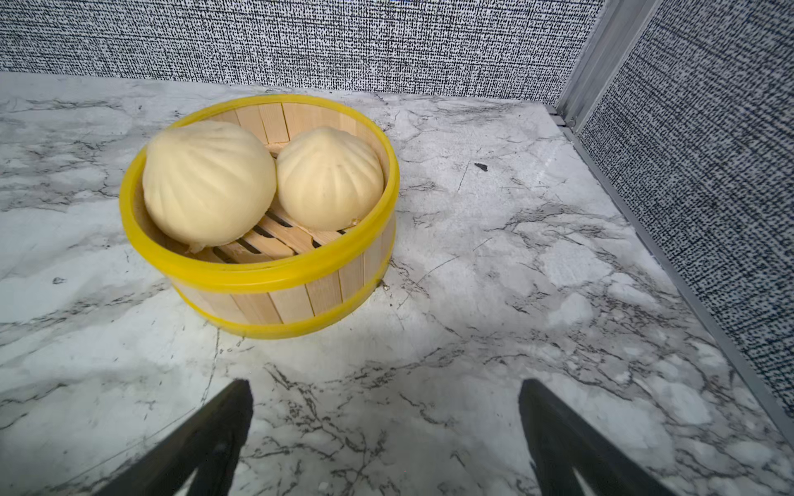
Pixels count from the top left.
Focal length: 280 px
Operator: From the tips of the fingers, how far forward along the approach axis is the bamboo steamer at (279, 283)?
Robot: 4.9 cm
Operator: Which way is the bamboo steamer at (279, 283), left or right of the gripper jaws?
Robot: left
